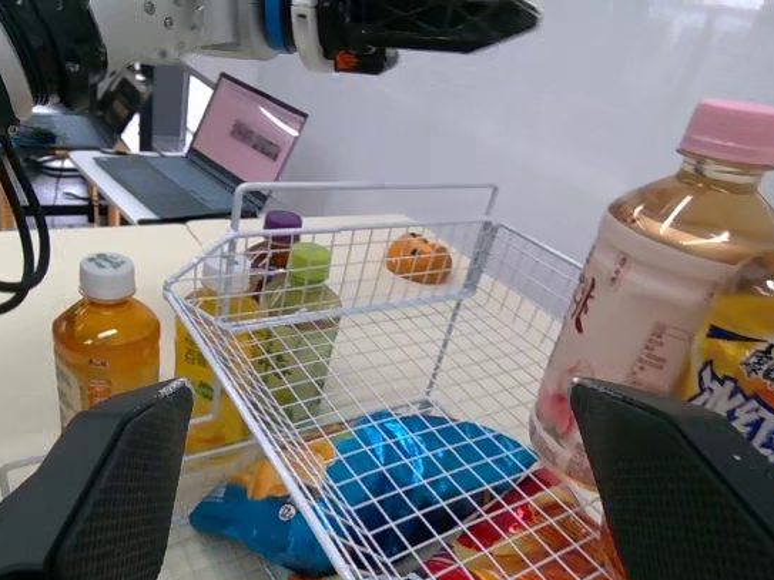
Question: Advising a photographer using on-camera flash on two matching objects: which risks being underexposed, the laptop or the white cap at 106,271?
Answer: The laptop.

Question: After mirroring the image top-to-bottom, is the bottle at 106,335 on the right or left side?
Answer: Left.

Question: Ranked by vertical place in the image, with rank 1 nearest the top edge, which of the white cap at 106,271 or the laptop has the lower-numbered rank?
Answer: The laptop.

Question: For the laptop and the white cap at 106,271 to be equally far from the camera by moving only the white cap at 106,271, should the white cap at 106,271 go toward the camera or away from the camera?
Answer: Away from the camera.

Question: Stitching this image onto the left end of a panorama, would the laptop sit nearer the stitch line than the far edge?
Answer: No.

